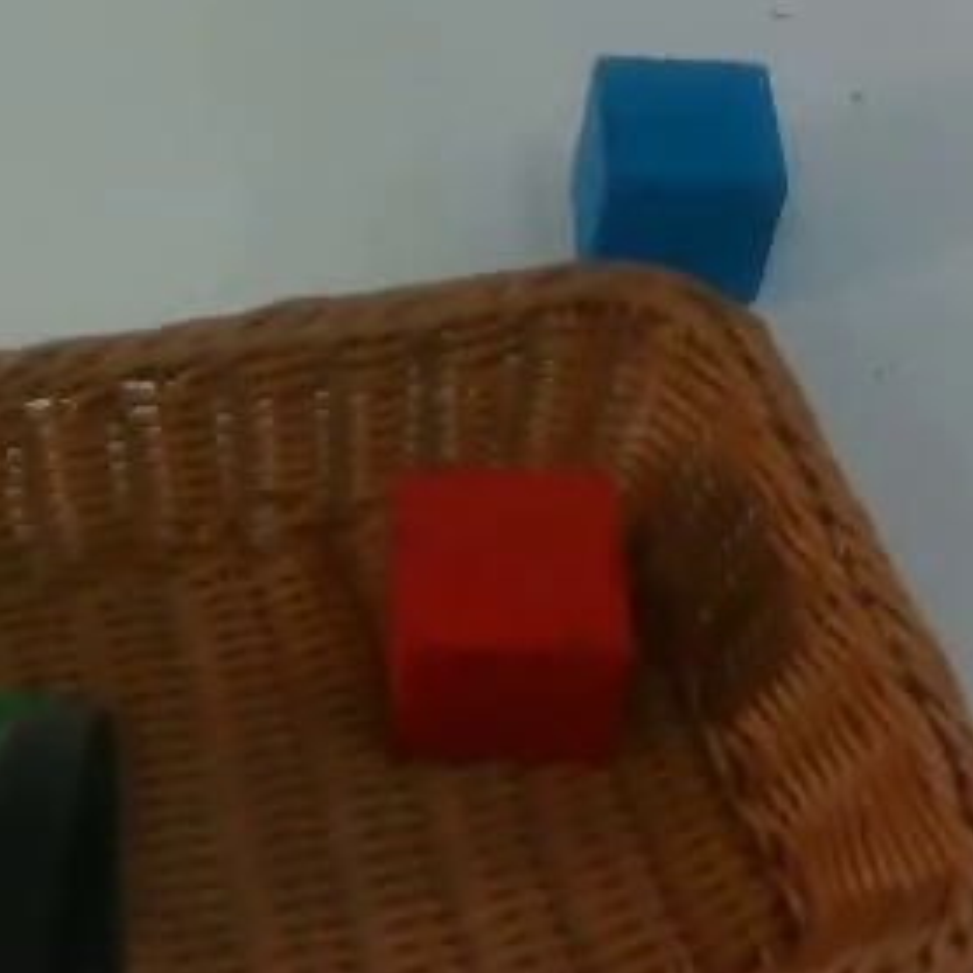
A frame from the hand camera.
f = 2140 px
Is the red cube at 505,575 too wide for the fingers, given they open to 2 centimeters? yes
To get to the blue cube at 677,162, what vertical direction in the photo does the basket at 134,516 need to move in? up
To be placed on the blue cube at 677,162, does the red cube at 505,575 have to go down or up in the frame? up
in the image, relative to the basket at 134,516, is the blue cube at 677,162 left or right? right
